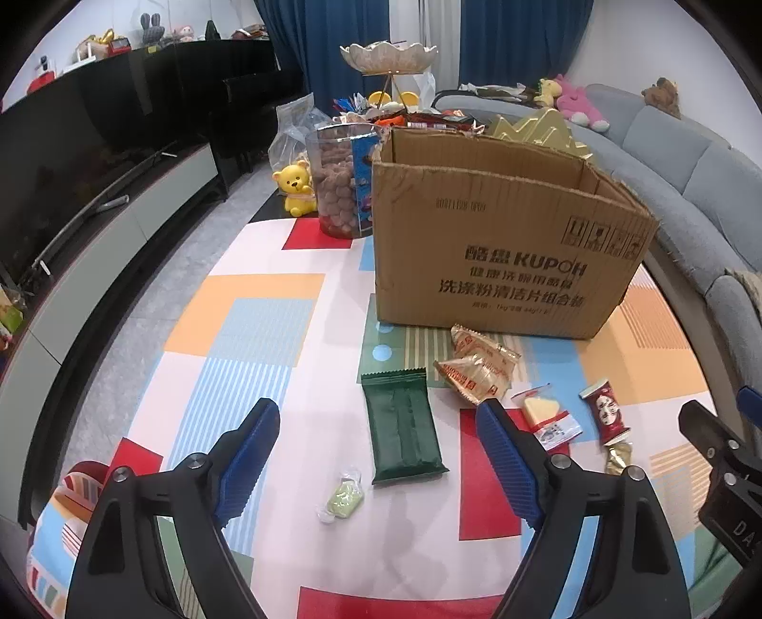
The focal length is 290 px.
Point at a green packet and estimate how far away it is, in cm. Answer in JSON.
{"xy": [403, 435], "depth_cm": 20.1}
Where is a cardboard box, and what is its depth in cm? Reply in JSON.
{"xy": [493, 235], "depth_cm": 18.5}
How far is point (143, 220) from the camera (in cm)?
88.1
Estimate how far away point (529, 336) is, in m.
0.263
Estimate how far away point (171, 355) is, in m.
0.265
